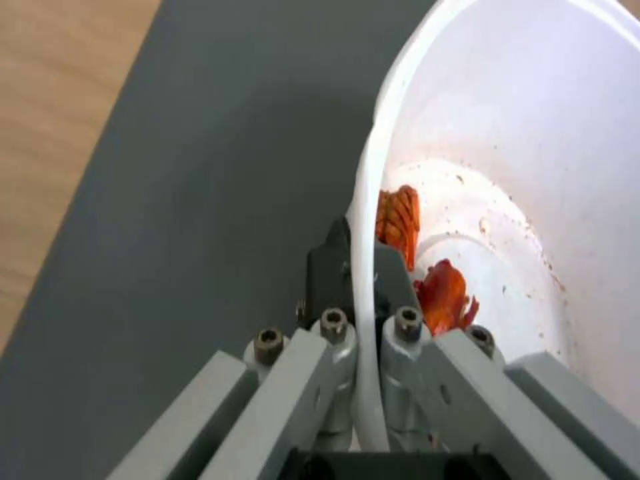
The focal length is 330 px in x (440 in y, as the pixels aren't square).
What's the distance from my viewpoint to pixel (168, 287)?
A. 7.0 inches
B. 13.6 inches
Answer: A
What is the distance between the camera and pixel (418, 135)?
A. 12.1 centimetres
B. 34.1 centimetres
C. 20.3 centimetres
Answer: C
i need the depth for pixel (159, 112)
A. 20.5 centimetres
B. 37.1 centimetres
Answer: A
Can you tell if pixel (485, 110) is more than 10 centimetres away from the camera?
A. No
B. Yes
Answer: B
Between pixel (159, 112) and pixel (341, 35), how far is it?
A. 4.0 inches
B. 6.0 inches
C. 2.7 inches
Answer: B
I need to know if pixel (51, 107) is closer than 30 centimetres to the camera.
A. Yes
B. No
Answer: A
